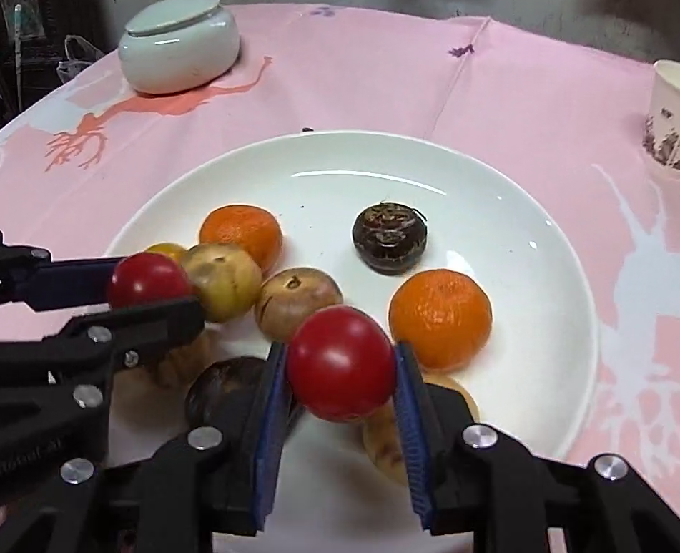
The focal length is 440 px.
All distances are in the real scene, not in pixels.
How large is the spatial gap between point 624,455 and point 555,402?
5.4cm

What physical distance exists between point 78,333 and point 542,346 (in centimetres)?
19.3

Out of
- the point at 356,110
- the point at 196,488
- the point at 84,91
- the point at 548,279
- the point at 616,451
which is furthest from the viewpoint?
the point at 84,91

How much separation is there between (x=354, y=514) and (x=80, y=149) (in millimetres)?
385

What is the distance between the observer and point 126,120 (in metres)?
0.383

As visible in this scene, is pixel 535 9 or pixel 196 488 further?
pixel 535 9

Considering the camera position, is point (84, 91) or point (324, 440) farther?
point (84, 91)

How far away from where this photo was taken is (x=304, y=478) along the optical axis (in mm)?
172

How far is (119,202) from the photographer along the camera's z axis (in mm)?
300

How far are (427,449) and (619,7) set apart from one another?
3.361ft

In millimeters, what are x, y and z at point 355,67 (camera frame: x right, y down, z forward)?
(16, -209, 407)

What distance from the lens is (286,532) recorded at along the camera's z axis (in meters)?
0.150

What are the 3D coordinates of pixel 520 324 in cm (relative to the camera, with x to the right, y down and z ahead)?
(9.2, 2.5, 21.0)

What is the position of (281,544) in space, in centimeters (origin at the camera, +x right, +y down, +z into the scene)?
(-2.2, 10.0, 14.1)

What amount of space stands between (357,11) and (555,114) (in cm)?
33.6

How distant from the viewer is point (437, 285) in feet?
0.611

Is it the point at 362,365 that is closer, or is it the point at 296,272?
the point at 362,365

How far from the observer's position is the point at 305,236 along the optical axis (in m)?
0.262

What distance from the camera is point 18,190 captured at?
1.044ft

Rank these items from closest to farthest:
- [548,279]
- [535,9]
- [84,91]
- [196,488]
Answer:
[196,488] → [548,279] → [84,91] → [535,9]

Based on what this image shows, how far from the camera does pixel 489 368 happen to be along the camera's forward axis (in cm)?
20.0

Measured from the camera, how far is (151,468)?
6.6 centimetres

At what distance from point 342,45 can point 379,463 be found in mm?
440
